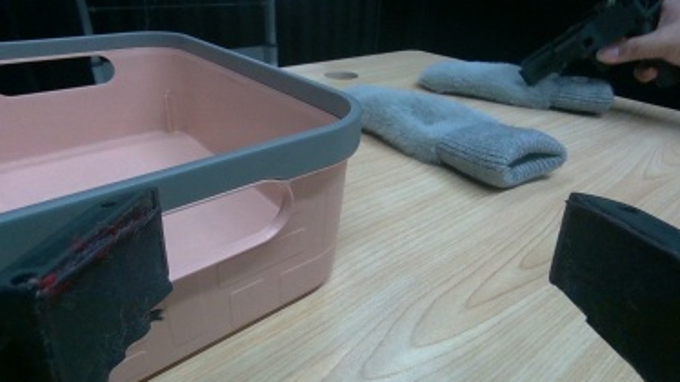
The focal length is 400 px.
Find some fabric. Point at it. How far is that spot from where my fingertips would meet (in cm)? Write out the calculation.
Where the fingertips would meet: pixel (355, 217), depth ≈ 11.4 cm
Fabric: pixel (490, 80), depth ≈ 48.1 cm
Forward = object depth - fingertip depth = 48.1 - 11.4 = 36.7 cm
Right of the fingertips ≈ 19.6 cm
Down from the fingertips ≈ -14.3 cm
Total distance = √(forward² + right² + down²) = √(36.7² + 19.6² + (-14.3)²) = 44.0 cm
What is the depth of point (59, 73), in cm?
152.0
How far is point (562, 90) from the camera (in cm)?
45.0
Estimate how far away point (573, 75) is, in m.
0.459
